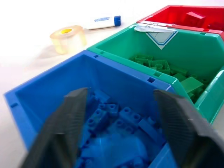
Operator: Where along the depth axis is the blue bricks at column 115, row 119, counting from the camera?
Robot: about 20.2 cm
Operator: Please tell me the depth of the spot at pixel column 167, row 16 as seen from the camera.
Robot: about 34.3 cm
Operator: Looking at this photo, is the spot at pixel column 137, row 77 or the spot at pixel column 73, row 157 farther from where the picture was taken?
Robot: the spot at pixel column 137, row 77
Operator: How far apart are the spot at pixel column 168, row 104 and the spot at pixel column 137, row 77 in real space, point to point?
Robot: about 7.5 cm
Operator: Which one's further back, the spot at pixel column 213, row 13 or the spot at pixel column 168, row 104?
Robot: the spot at pixel column 213, row 13
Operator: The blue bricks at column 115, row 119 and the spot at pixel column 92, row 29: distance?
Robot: about 47.7 cm
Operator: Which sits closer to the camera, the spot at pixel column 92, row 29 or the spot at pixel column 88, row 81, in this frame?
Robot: the spot at pixel column 88, row 81
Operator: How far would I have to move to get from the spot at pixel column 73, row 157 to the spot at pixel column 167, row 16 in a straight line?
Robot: about 38.0 cm
